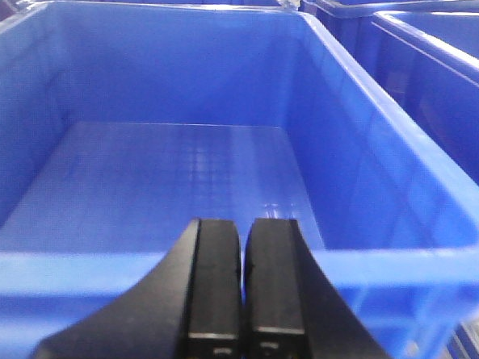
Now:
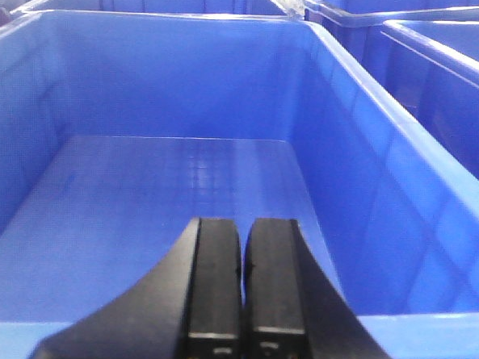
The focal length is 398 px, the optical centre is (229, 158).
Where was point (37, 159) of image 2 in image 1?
[44, 143]
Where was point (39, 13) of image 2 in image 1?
[45, 3]
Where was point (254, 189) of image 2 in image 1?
[249, 172]
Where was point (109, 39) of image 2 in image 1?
[111, 29]
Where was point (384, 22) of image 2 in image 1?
[375, 13]
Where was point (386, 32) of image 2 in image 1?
[376, 23]
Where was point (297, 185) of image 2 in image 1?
[291, 169]
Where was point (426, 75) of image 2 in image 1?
[413, 63]
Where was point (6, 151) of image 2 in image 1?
[15, 134]
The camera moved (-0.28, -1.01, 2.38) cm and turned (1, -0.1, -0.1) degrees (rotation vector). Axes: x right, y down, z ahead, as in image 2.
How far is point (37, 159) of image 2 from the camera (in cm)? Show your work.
Match in image 1: (44, 143)
Lens distortion: small
Corrected for the turn = (44, 143) rotated by (-1, 0.1, 0.1) degrees = (45, 150)
Disparity in y = 150 − 159 = -9 px, too small to triangulate
Depth by eye ≈ 43.5 cm
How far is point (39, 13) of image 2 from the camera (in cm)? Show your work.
Match in image 1: (45, 3)
Lens distortion: small
Corrected for the turn = (45, 3) rotated by (-1, 0.1, 0.1) degrees = (47, 11)
Disparity in x = 47 − 39 = 8 px, too small to triangulate
Depth by eye ≈ 43.9 cm
